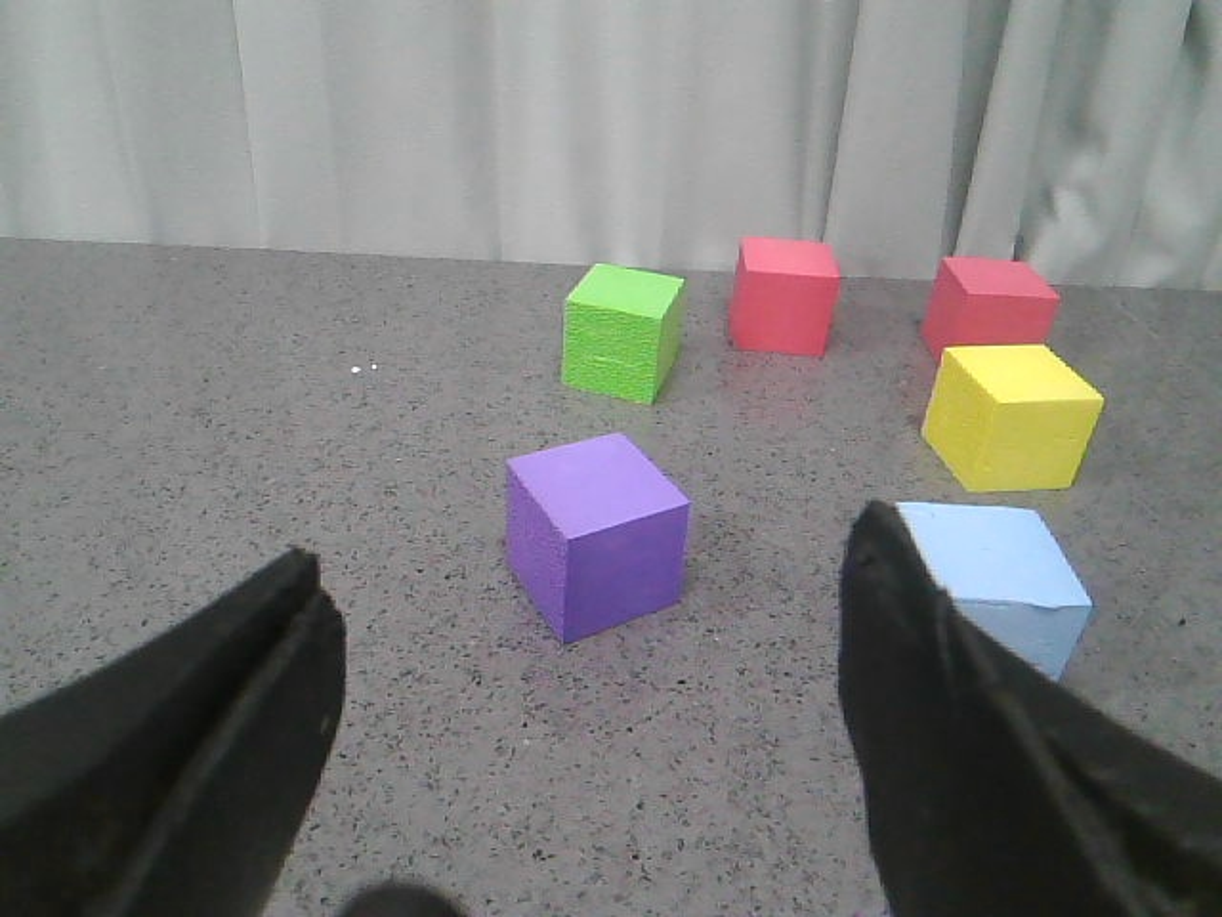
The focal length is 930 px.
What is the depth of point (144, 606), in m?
0.407
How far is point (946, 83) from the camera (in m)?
0.683
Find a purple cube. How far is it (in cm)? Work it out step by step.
Position in the image: (596, 530)
Opposite edges: (576, 444), (621, 621)
Size in pixels = √((621 − 576)² + (621 − 444)²) = 183 px
True size ≈ 8.1 cm
Distance from the camera = focal length × true size / size in pixels = 930 × 8.1 / 183 = 41.2 cm
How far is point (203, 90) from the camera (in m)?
0.677
